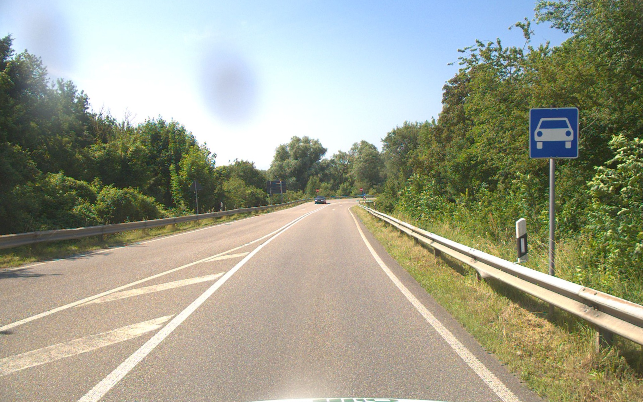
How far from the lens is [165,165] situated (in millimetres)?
50534

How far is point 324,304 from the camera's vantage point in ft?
26.2

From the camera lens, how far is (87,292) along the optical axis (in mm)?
9023

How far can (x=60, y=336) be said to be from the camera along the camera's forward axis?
603cm

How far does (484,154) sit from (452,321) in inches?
1016

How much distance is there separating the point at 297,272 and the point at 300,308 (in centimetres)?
367

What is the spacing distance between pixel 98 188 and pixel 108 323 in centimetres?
2922

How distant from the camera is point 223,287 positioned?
9.36 meters

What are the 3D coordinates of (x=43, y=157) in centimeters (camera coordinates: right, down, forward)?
(-2048, -276, 3904)

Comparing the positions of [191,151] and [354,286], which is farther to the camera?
[191,151]

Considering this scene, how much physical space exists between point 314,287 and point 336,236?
13109mm

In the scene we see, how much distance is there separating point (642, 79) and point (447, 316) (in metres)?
13.7

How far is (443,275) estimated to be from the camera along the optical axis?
11.0 meters

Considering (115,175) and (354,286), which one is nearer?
(354,286)

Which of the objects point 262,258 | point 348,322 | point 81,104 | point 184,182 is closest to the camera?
point 348,322

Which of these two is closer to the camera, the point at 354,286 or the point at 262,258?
the point at 354,286

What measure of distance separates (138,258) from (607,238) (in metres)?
11.1

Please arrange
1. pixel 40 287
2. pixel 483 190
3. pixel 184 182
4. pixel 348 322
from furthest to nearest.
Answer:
pixel 184 182, pixel 483 190, pixel 40 287, pixel 348 322

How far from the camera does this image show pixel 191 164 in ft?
153

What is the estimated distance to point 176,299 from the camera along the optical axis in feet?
27.5

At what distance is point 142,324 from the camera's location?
6609mm

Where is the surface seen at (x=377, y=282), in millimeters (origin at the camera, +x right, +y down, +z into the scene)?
(962, 1535, 10272)

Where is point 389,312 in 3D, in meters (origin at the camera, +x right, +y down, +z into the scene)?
(0.88, 1.52, 7.51)
